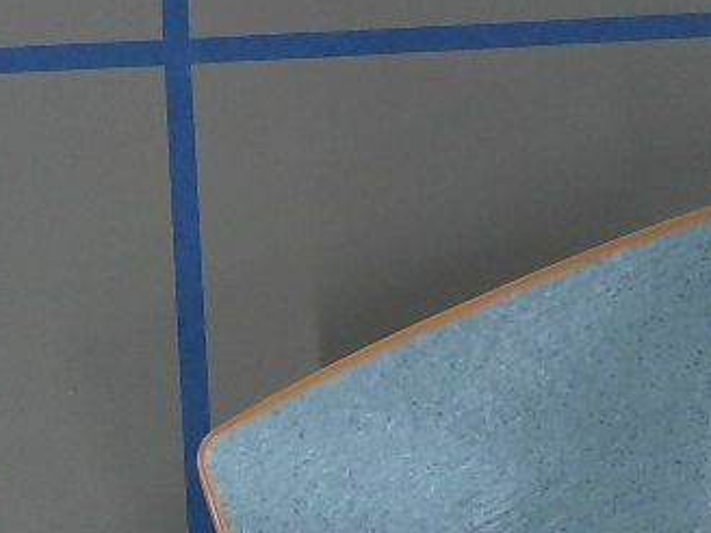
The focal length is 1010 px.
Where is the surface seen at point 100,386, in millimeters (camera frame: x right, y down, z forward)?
(-93, 44, 372)

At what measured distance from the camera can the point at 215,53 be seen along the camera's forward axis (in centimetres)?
38.0

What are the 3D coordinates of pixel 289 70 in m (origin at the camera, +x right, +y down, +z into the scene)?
(-0.025, -0.075, 0.381)

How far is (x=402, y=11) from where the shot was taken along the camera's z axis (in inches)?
15.17

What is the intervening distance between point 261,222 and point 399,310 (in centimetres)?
6.2

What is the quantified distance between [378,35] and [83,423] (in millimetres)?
182

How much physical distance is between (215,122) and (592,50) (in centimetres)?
15.0

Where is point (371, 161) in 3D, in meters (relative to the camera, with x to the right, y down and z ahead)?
(0.006, -0.040, 0.382)

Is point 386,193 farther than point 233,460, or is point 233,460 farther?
point 386,193

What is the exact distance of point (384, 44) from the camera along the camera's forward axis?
0.38 metres

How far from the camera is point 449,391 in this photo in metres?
0.33

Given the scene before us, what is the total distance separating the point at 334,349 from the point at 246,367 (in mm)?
34

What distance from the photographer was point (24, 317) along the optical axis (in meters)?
0.37

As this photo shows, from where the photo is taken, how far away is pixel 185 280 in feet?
1.23

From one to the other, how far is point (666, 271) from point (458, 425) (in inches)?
3.30

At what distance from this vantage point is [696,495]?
13.16 inches

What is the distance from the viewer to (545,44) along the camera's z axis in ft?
1.28

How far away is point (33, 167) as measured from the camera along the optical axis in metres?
0.37

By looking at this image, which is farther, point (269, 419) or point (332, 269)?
point (332, 269)

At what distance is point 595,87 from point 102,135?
190mm

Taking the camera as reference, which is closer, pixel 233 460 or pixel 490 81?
pixel 233 460
